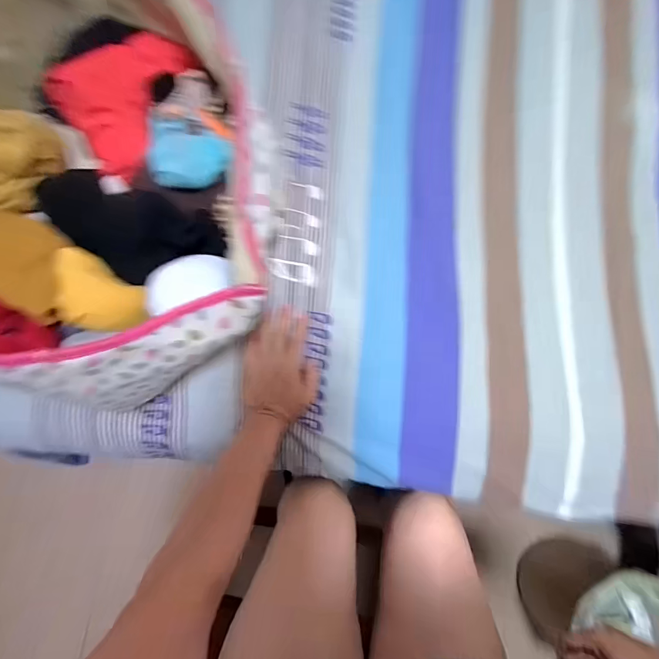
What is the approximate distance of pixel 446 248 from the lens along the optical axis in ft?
1.675

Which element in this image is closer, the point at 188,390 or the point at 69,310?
the point at 69,310

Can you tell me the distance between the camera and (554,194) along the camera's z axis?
0.568 metres

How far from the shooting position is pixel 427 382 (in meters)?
0.489

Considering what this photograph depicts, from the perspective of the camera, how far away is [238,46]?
545 millimetres

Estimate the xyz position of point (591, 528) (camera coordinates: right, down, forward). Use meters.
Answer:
(0.659, 0.501, 0.936)

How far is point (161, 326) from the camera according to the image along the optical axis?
0.295 meters

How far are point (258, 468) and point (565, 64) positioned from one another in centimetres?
74.4

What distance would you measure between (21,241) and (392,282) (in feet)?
1.338

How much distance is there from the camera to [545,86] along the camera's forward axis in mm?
591

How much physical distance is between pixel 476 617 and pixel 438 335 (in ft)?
1.193

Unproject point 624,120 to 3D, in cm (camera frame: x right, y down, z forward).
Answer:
(45.4, -32.1, 57.3)

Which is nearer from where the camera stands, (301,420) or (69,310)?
(69,310)

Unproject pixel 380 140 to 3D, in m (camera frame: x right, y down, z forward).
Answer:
(0.075, -0.276, 0.545)

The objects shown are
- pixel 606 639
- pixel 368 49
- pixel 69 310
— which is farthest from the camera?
pixel 368 49

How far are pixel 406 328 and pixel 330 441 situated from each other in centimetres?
17.9

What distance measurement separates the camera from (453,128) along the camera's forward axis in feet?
1.833

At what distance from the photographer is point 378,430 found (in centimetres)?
47.9

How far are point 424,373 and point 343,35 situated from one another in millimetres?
529

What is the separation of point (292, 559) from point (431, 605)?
0.606 ft

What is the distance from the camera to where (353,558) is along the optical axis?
0.493m

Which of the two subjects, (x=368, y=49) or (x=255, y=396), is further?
(x=368, y=49)

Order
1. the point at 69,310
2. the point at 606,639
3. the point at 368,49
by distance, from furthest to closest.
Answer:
the point at 368,49 > the point at 606,639 > the point at 69,310
